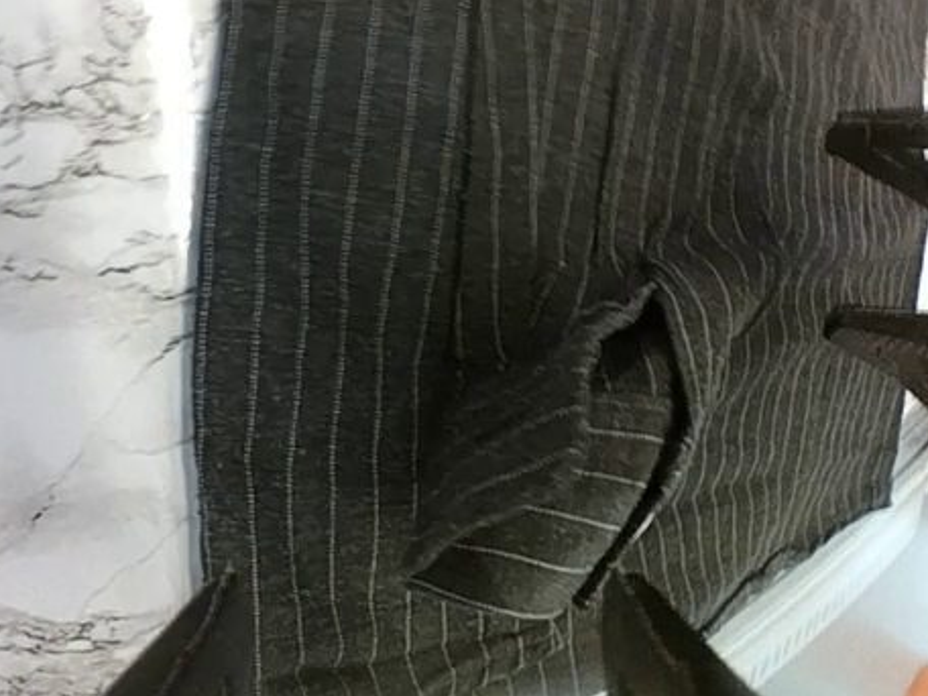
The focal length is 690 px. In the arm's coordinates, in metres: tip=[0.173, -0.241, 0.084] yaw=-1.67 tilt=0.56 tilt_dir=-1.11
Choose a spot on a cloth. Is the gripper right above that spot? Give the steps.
Cloth: at (558, 11)
Going straight down, the gripper lands at: (295, 463)
Offset right in the picture ≈ 0.080 m
Offset up in the picture ≈ 0.106 m
Picture right, in the arm's axes = (cos(yaw), sin(yaw)) = (cos(-1.67), sin(-1.67)) = (-0.099, -0.995)
Picture up, in the arm's axes = (-sin(yaw), cos(yaw)) = (0.995, -0.099)
Move = offset right * picture right + offset up * picture up = 0.080 * (-0.099, -0.995) + 0.106 * (0.995, -0.099) = (0.098, -0.090) m
Target = tip + move = (0.173, -0.241) + (0.098, -0.090) = (0.271, -0.331) m
Length of the move = sqrt(0.098^2 + (-0.090)^2) = 0.133 m
Lined up (within 0.02 m)? 0.133 >= 0.02, so no
